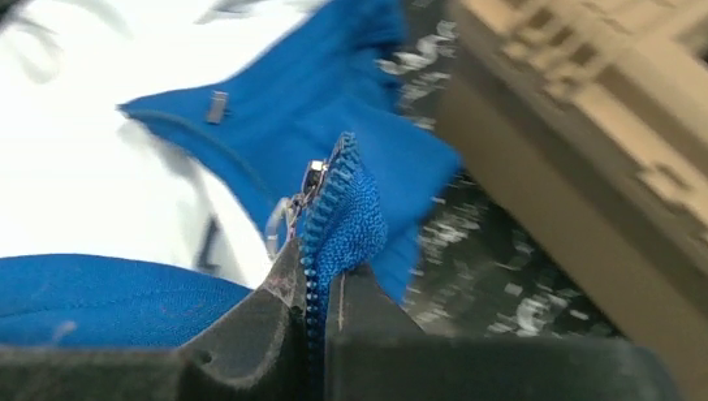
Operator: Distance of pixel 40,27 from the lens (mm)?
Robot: About 468 millimeters from the camera.
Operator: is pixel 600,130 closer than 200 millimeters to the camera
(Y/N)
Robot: N
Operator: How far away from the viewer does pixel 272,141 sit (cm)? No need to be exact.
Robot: Roughly 47 centimeters.
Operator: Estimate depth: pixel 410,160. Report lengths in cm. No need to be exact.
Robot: Estimated at 48 centimeters.
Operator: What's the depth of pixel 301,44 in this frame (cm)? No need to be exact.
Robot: The depth is 50 centimeters.
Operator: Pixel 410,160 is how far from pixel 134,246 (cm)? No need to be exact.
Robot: Roughly 23 centimeters in a straight line.
